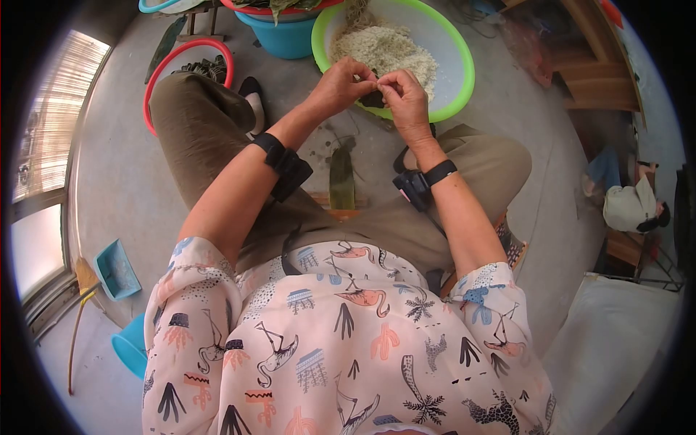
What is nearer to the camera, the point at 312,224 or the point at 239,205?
the point at 239,205

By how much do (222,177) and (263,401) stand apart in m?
0.226

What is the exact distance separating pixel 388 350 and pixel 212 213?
0.741 feet

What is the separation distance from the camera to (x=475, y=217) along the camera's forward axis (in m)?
0.284

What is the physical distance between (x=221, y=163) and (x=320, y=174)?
50.7 centimetres

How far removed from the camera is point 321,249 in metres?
0.296

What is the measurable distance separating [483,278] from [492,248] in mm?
44

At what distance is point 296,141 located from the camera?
266 millimetres

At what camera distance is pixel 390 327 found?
197 millimetres

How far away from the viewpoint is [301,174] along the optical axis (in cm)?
32.0

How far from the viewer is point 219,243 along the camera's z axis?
21.8cm

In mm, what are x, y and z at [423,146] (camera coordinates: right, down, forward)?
(106, -113, 314)

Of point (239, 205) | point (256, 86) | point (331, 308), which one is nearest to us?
point (331, 308)

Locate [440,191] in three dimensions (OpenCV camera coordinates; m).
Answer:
(0.130, -0.044, 0.311)

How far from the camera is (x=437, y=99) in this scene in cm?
49.8

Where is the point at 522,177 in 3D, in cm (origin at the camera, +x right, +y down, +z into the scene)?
(31.5, -8.1, 32.3)

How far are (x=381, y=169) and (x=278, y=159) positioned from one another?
1.906 feet

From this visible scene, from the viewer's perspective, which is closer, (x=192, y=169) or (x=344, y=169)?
(x=192, y=169)

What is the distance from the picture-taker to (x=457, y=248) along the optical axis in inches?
12.06

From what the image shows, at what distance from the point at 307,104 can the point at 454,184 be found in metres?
0.234

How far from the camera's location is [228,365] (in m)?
0.118

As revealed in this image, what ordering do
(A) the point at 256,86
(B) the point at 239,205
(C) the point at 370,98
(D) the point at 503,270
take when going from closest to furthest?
(B) the point at 239,205, (D) the point at 503,270, (C) the point at 370,98, (A) the point at 256,86
